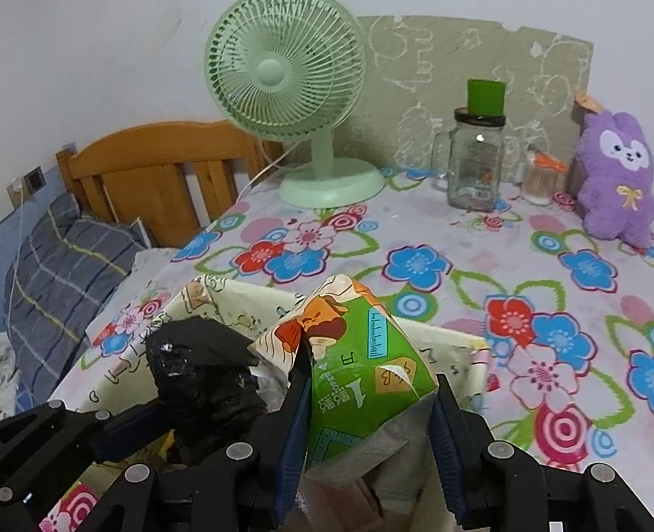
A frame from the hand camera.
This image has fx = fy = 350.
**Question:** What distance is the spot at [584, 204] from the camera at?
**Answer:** 40.1 cm

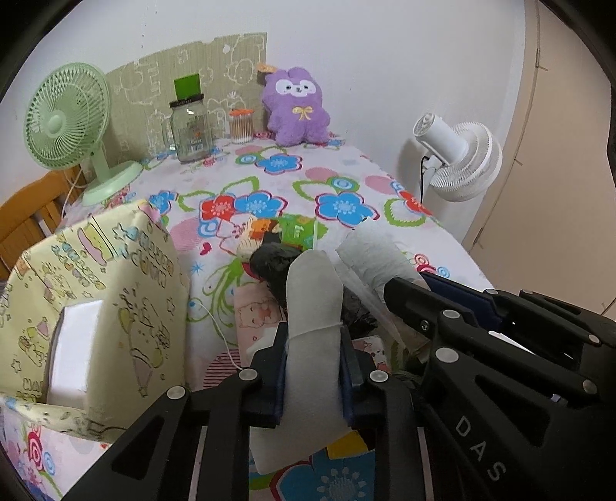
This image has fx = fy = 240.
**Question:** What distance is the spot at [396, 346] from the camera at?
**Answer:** 17.6 cm

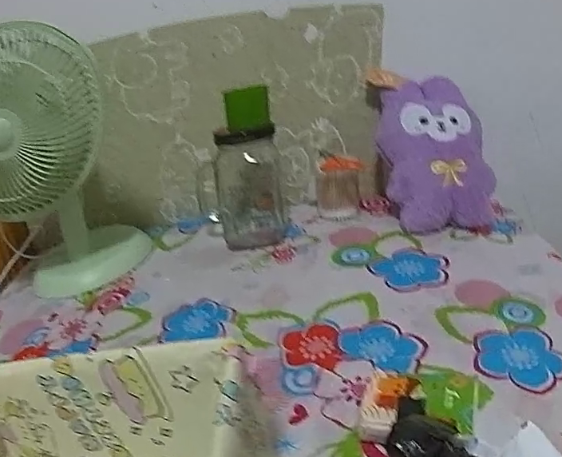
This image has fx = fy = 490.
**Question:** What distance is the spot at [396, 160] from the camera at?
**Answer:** 60.2 cm

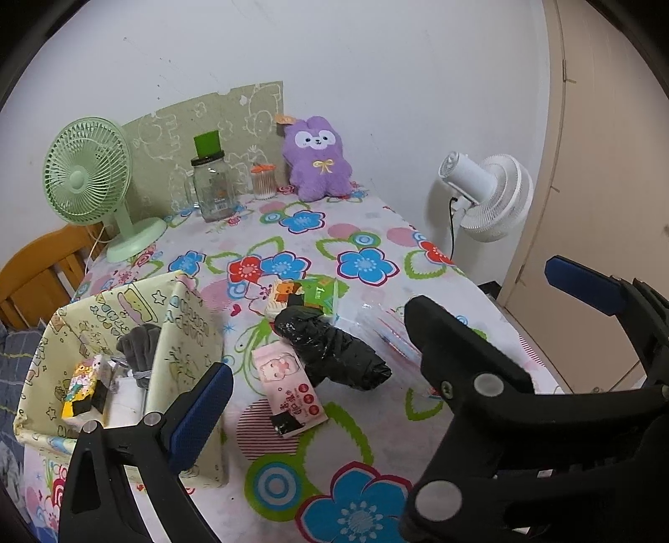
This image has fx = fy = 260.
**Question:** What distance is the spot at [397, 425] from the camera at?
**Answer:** 18.6 cm

